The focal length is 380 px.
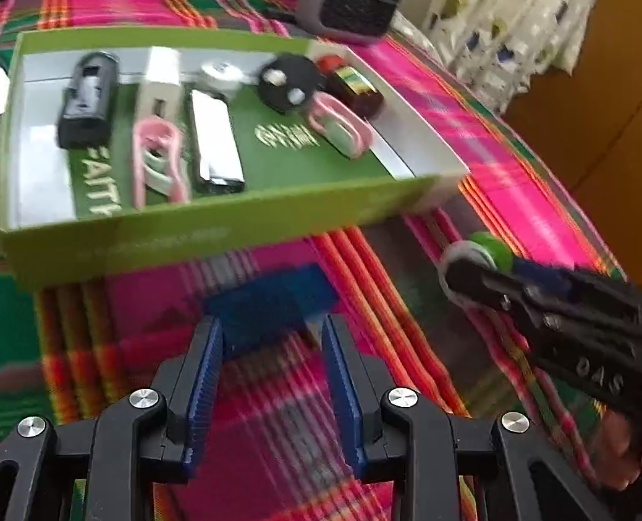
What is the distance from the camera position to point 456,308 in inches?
7.82

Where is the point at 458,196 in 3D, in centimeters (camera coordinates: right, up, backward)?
(10.2, 4.5, -26.5)

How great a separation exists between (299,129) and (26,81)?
6.92 inches

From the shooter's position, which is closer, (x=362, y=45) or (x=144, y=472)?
(x=144, y=472)

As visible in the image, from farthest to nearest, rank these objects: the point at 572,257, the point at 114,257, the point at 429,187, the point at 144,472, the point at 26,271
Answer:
the point at 572,257 → the point at 429,187 → the point at 114,257 → the point at 26,271 → the point at 144,472

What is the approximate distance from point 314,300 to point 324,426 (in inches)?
2.11

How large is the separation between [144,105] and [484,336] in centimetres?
21.4

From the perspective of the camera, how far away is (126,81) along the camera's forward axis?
18.8cm

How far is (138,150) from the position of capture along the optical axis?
142mm

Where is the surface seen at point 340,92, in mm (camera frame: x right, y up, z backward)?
(16, 117, -249)

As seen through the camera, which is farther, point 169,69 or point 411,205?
point 411,205

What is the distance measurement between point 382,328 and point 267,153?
0.11 meters

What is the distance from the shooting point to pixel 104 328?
0.12m

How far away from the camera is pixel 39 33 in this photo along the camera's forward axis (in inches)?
5.42

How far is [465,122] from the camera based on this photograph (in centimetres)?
36.2

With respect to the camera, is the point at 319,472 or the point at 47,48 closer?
the point at 319,472

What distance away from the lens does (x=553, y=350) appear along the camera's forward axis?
0.398ft

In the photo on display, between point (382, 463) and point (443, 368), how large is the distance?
4.40 inches

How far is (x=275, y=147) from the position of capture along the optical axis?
20.9cm

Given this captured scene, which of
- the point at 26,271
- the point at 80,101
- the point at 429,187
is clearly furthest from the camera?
the point at 429,187

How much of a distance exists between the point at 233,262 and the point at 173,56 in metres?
0.12

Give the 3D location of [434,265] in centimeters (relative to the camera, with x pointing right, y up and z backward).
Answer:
(6.5, -0.3, -21.1)

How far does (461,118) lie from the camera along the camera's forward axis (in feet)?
1.20
